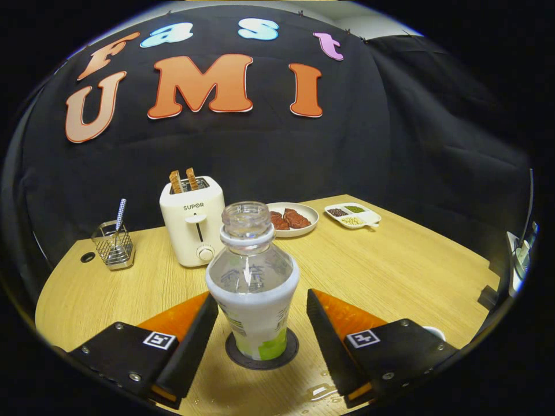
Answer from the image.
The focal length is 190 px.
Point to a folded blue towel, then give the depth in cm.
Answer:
Folded blue towel not found
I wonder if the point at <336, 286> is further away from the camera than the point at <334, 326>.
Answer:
Yep
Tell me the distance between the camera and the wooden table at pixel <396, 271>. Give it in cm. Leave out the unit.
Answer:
32.4
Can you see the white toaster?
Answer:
Yep
